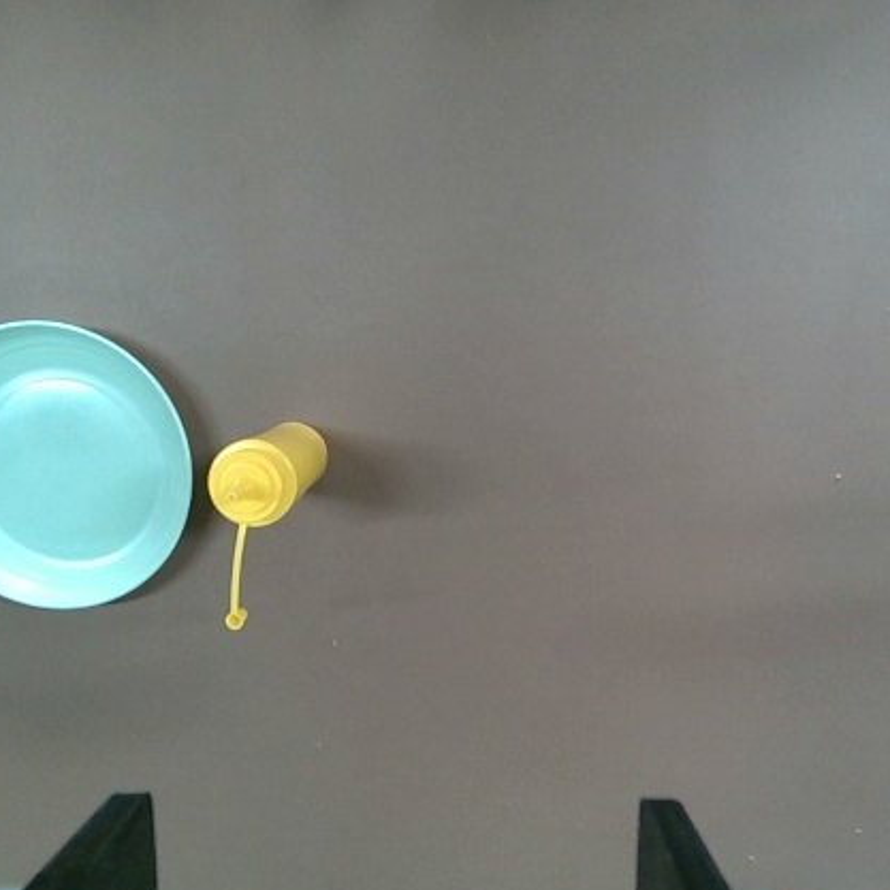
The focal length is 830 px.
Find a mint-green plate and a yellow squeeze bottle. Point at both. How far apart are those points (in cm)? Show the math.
Mint-green plate: at (48, 457), depth ≈ 58.2 cm
Yellow squeeze bottle: at (261, 474), depth ≈ 43.4 cm
Offset across the image ≈ 18.8 cm
Depth offset = 58.2 − 43.4 = 14.8 cm
Total distance = √(offset across the image² + depth offset²) = √(18.8² + 14.8²) = 23.9 cm
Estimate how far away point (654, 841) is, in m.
0.135
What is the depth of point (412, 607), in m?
0.605
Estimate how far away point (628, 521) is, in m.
0.591
